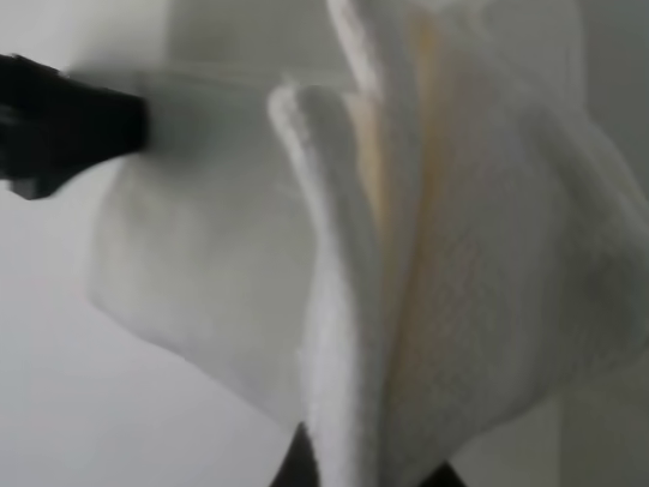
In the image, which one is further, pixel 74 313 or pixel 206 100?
pixel 74 313

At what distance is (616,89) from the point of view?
8.50 inches

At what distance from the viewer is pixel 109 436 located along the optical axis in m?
0.393

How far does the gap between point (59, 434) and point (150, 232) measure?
0.524 feet

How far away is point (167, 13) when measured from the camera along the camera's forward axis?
33.1 cm

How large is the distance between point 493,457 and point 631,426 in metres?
0.049

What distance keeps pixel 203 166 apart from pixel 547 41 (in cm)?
15.6

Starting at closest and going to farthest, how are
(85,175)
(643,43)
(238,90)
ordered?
(643,43)
(238,90)
(85,175)

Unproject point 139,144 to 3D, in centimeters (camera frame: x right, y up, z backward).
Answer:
(-8.5, 4.5, -33.5)

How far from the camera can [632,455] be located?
0.727ft

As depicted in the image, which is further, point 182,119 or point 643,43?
point 182,119

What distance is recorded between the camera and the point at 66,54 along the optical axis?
380 millimetres

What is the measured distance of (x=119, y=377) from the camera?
1.254 ft

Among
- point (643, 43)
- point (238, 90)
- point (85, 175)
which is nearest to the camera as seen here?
point (643, 43)

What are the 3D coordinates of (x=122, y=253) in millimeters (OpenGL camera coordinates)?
(-98, -5, -354)

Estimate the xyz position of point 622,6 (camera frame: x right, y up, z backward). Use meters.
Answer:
(0.086, 0.069, -0.213)

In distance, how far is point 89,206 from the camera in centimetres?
38.2

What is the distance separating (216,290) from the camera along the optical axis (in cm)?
31.8

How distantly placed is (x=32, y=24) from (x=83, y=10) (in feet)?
0.148

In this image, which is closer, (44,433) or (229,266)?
(229,266)

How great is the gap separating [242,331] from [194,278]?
35 mm

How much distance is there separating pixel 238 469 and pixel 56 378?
0.471 feet

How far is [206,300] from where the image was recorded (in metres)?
0.322
